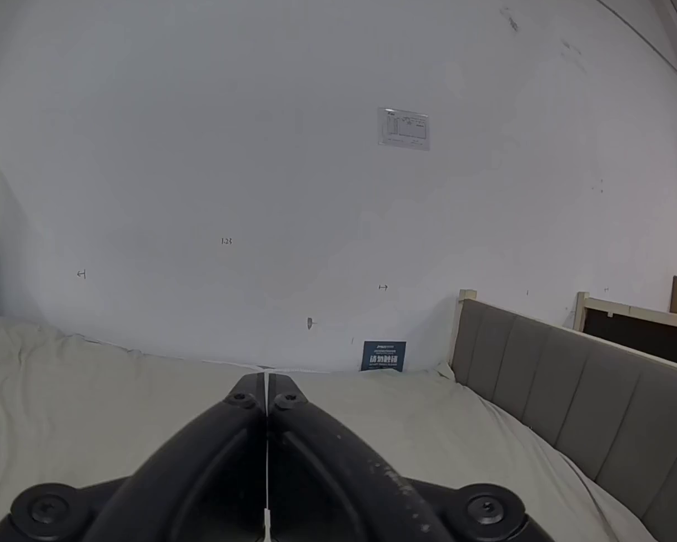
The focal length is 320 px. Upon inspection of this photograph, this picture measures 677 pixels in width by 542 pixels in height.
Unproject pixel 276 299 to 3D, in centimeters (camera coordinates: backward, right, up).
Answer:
(-116.3, -22.8, -11.0)

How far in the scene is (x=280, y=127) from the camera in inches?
43.81

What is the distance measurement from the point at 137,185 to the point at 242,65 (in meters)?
0.661

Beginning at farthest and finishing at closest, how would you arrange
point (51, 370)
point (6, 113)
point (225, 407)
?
point (6, 113) → point (51, 370) → point (225, 407)

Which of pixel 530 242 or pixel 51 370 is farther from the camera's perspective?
pixel 530 242

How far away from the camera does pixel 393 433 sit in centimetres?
75.1

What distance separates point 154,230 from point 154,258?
0.360 feet

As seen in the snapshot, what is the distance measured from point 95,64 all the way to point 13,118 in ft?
1.883

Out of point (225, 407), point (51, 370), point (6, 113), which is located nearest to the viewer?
point (225, 407)

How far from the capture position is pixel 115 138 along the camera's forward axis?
99.2 centimetres

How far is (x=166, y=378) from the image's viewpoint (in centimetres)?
86.6

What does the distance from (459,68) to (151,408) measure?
1.757 m

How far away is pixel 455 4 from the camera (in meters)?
1.197

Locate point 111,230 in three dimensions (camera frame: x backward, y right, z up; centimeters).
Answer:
(-102.7, -89.9, 14.9)

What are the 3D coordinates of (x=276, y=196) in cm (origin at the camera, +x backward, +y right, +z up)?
(-113.3, -22.8, 27.7)

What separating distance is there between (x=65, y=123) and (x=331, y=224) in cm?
129.9

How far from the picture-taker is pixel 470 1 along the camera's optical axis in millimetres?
1210

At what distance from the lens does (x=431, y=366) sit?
1282mm

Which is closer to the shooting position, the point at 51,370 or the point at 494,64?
the point at 51,370

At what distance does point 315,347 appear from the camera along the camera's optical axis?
47.30 inches

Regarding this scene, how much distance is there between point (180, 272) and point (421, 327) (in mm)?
979

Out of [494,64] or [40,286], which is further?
[494,64]

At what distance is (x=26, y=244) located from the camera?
0.946m
